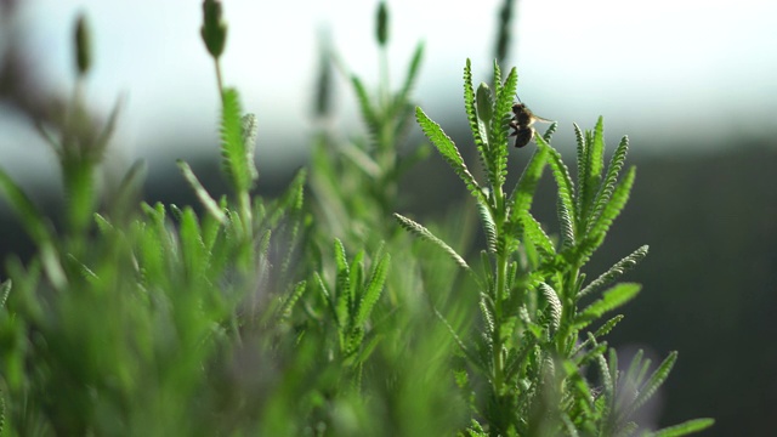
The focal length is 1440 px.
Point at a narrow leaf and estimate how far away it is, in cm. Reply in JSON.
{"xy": [448, 153], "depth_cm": 33.3}
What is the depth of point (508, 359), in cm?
33.5
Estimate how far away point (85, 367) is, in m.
0.289
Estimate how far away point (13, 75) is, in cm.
52.4
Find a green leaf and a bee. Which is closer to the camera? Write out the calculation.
Green leaf: pixel (500, 130), depth ≈ 32.7 cm
Bee: pixel (523, 124), depth ≈ 41.9 cm
Depths: 32.7 < 41.9
Closer: green leaf
